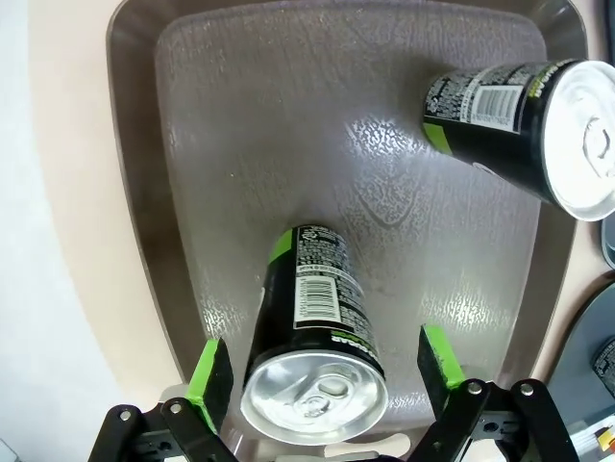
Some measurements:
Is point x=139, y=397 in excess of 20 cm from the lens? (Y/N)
Y
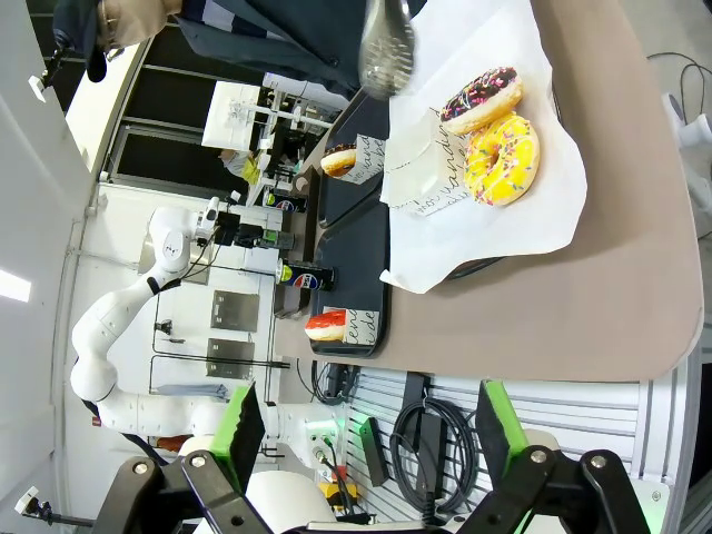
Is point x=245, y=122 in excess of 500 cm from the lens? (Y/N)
N
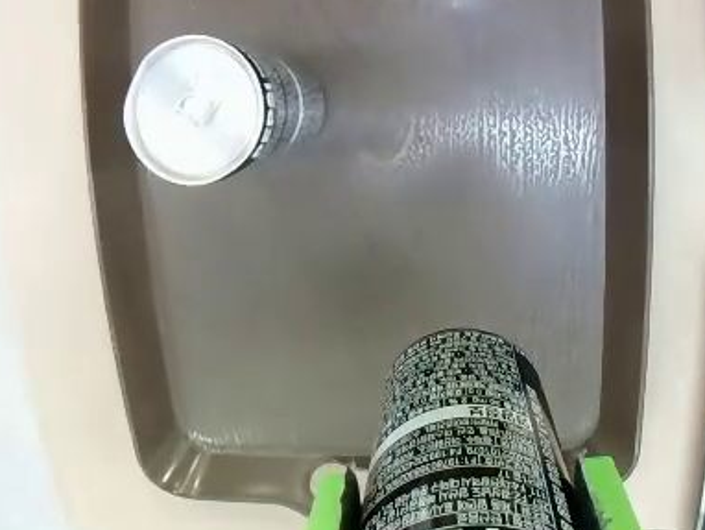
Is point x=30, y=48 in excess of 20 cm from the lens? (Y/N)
Y
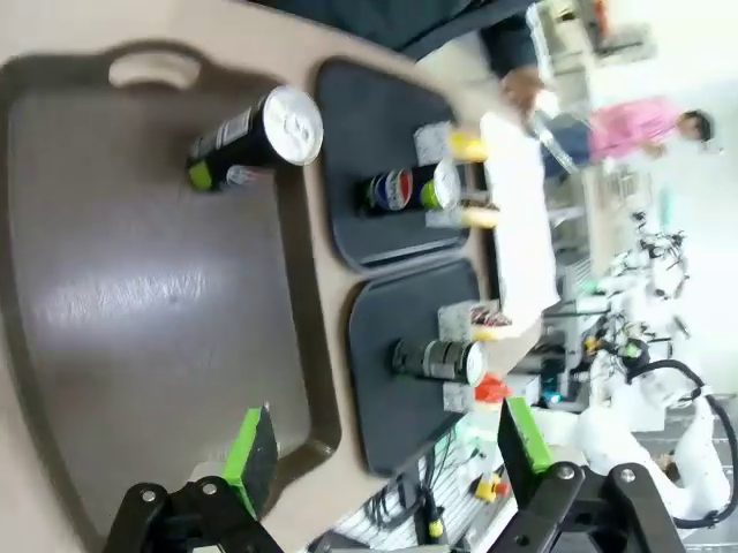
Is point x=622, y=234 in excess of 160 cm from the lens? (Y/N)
Y
